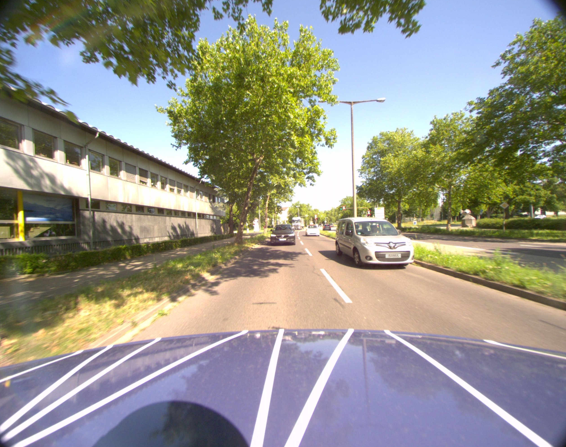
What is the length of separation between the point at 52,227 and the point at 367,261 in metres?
18.1

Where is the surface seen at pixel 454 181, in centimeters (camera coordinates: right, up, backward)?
(1830, 446, -2194)

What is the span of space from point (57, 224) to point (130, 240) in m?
5.41

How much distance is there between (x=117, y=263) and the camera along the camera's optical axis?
1059 cm

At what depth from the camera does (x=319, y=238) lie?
2289 centimetres

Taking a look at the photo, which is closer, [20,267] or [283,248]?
[20,267]

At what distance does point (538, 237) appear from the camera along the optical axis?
14.9m

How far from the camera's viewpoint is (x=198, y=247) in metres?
17.3

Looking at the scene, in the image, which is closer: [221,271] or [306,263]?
[221,271]

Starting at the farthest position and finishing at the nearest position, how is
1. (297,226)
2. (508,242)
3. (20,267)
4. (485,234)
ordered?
(297,226), (485,234), (508,242), (20,267)

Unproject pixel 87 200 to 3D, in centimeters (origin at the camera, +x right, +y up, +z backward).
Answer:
(-1329, 154, -1403)

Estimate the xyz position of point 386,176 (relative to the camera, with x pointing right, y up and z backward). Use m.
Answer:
(18.44, 8.35, -36.67)

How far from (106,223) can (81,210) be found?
1.92 metres

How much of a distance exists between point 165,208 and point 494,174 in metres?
33.9

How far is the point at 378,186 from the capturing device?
3519cm

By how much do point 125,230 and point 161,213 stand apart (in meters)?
10.3

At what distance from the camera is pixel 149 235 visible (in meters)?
20.3

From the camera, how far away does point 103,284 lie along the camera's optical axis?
6.85 metres

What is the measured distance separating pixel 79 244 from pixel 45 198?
3.35m

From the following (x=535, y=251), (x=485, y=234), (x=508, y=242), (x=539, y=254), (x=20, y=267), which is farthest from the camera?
(x=485, y=234)

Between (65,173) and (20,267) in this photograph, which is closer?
(20,267)

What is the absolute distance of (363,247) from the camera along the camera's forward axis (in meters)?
7.53

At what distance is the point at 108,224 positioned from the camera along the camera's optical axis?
1590 cm
